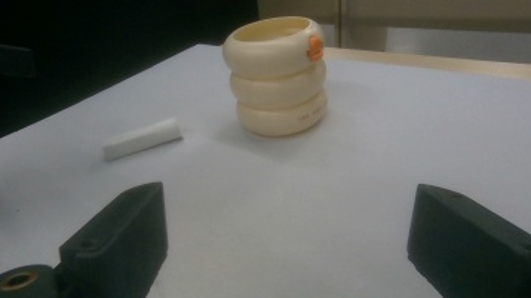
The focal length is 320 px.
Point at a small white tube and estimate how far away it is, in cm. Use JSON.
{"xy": [150, 137], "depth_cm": 36.8}
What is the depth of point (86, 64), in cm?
56.1
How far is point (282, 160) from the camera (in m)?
0.318
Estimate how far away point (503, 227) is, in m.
0.071
